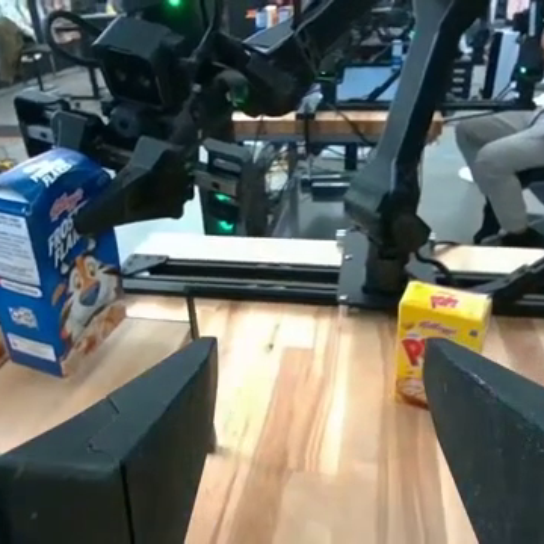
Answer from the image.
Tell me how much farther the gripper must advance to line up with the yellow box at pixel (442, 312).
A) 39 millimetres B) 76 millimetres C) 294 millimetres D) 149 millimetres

C

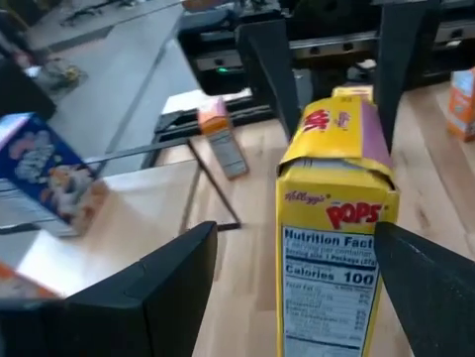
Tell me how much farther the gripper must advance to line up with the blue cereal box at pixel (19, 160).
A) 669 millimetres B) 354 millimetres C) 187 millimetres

C

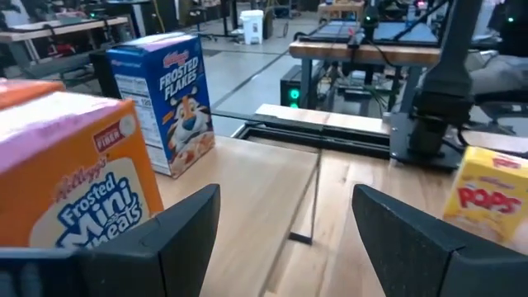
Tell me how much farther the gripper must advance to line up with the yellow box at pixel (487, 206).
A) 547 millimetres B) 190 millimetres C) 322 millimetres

B

